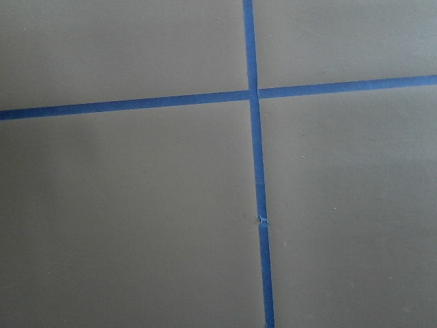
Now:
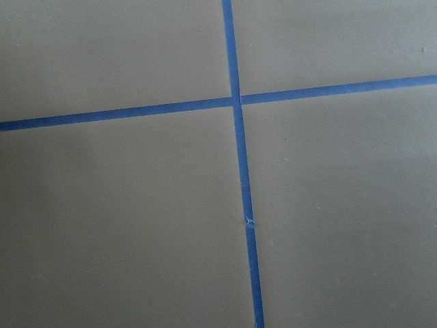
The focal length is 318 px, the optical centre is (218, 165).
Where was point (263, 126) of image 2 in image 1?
[281, 122]
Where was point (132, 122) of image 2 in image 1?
[144, 114]
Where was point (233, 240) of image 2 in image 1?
[245, 239]
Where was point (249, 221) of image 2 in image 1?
[263, 220]
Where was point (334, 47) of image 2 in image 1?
[358, 40]
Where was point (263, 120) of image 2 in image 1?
[281, 116]
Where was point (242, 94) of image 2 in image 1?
[259, 87]
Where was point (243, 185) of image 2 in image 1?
[257, 183]
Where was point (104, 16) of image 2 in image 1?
[116, 0]
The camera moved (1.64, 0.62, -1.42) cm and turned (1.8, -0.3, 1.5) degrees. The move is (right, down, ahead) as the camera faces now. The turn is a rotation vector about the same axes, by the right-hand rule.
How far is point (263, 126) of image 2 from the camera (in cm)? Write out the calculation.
Match in image 1: (281, 122)
Lens distortion: small
Without the rotation = (281, 122) rotated by (-1.8, 0.3, -1.5) degrees = (281, 130)
Parallax in x = 281 - 263 = 18 px
Pixels from centre = 281 - 218 = 63 px
Depth = (focal length * move right - pixels from centre * move ahead) / parallax = (318 * 1.64 - 63 * (-1.42)) / 18 = (521.52 - (-89.46)) / 18 = 610.98 / 18 = 33.9 cm
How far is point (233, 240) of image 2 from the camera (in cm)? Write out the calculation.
Match in image 1: (245, 239)
Lens distortion: small
Without the rotation = (245, 239) rotated by (-1.8, 0.3, -1.5) degrees = (249, 249)
Parallax in x = 249 - 233 = 16 px
Pixels from centre = 249 - 218 = 31 px
Depth = (focal length * move right - pixels from centre * move ahead) / parallax = (318 * 1.64 - 31 * (-1.42)) / 16 = (521.52 - (-44.02)) / 16 = 565.54 / 16 = 35.3 cm
